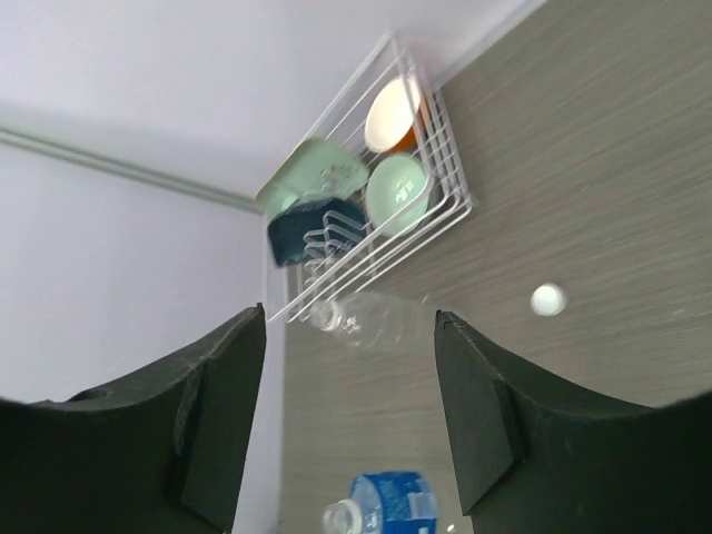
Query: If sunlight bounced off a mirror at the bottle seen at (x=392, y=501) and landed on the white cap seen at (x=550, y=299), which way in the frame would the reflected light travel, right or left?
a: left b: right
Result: b
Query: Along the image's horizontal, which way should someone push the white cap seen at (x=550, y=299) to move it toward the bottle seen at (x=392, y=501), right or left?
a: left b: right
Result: a
